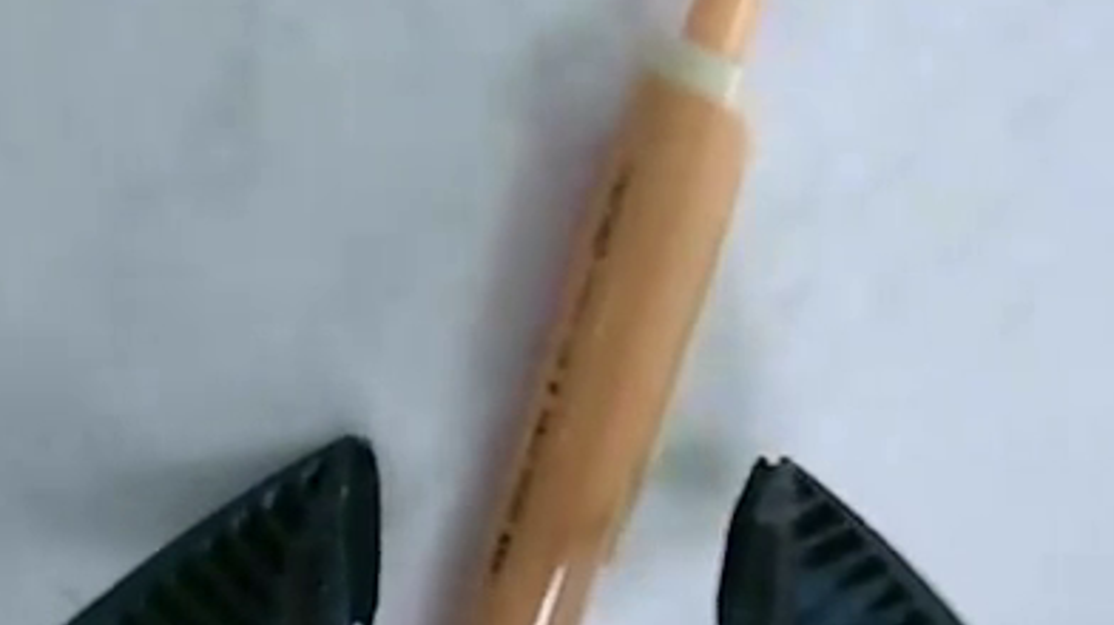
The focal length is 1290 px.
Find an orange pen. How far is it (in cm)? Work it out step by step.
Pixel: (618, 296)
Edge pixels: (507, 453), (638, 498)
Apparent size = √((638 - 507)² + (498 - 453)²) = 139 px
Physical size ≈ 1.6 cm
Depth = focal length × physical size / apparent size = 1290 × 1.6 / 139 = 14.8 cm
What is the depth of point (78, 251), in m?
0.14
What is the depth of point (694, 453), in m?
0.16
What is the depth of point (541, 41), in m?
0.14
